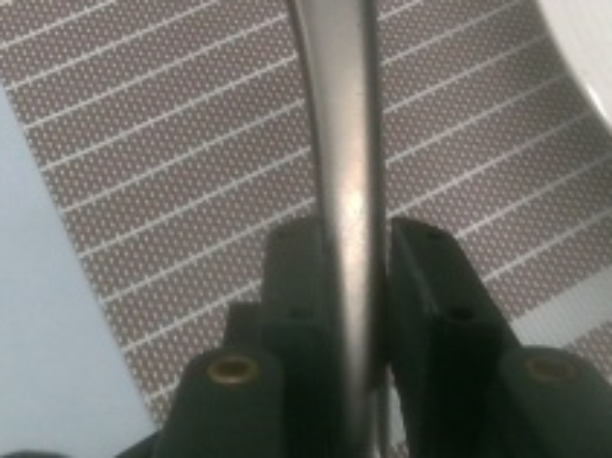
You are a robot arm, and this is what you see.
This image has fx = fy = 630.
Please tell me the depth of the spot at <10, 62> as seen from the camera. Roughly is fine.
Around 6 inches
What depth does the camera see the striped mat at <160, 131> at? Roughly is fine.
Around 6 inches
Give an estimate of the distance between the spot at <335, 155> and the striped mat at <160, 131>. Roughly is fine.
Around 3 inches
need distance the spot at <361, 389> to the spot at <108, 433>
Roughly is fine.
Around 3 inches
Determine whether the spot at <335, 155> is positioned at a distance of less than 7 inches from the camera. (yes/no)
Yes
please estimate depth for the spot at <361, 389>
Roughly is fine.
Around 4 inches
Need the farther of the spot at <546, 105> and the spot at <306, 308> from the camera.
The spot at <546, 105>
